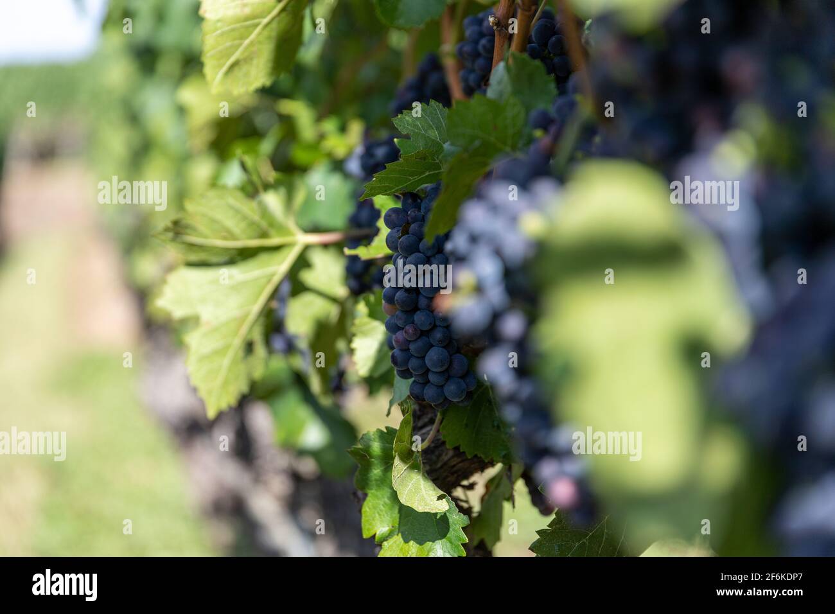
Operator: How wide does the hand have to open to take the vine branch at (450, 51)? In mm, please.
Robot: I'd estimate 9 millimetres.
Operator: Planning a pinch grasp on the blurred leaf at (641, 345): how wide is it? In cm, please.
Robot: Around 7.7 centimetres, I'd say.
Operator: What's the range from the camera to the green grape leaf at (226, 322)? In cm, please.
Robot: Approximately 75.4 centimetres.
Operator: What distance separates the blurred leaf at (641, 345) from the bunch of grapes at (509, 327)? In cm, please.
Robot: Around 9.1 centimetres.
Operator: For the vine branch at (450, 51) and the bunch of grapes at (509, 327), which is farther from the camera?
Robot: The vine branch, it's more distant.
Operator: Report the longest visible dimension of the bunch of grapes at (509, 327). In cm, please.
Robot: About 15.2 centimetres.
